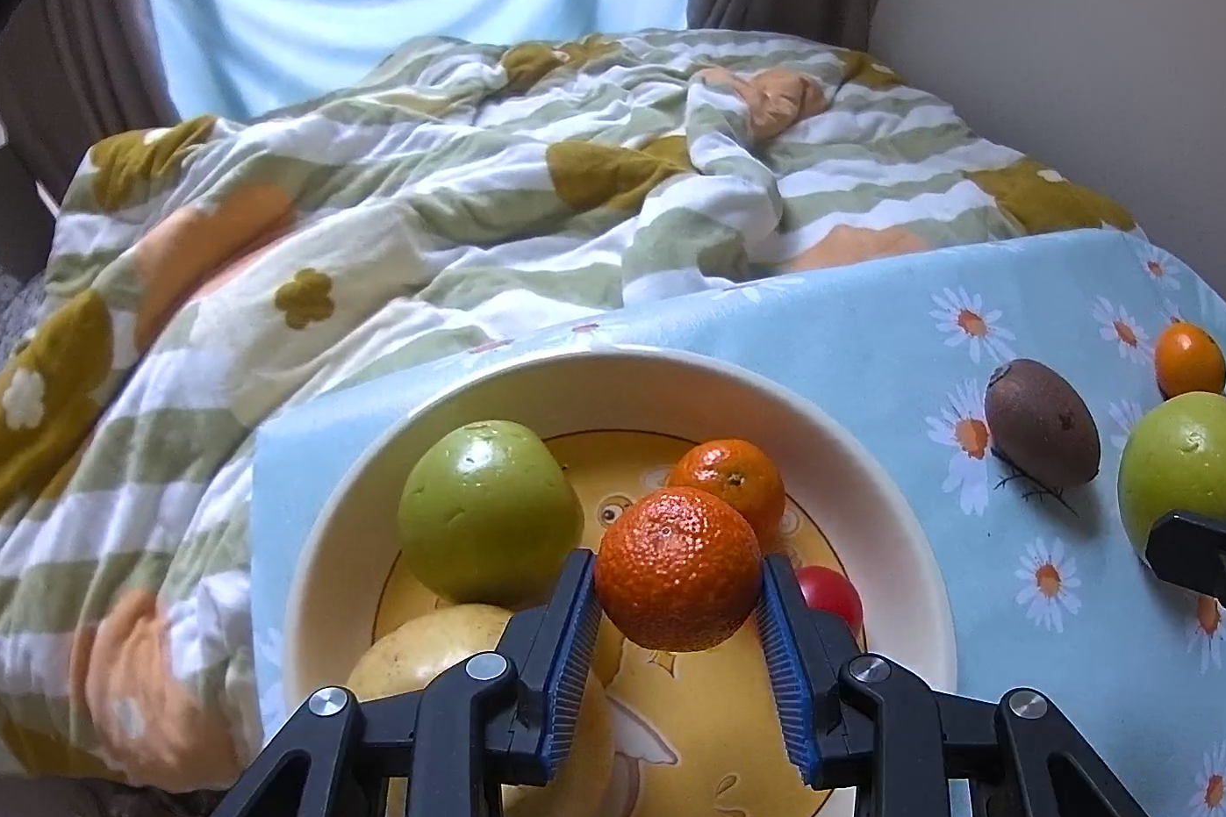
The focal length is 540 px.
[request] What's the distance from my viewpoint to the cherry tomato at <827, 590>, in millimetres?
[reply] The camera is 150mm from the cherry tomato at <827, 590>.
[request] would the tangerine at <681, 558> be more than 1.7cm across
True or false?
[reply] True
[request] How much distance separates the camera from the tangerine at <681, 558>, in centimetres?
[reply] Approximately 10.2cm.
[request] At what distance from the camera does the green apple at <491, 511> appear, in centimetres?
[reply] Its depth is about 13.4cm.
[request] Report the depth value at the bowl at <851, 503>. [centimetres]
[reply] That's 17.0cm.
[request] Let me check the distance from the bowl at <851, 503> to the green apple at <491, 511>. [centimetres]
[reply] Somewhere around 11.1cm.
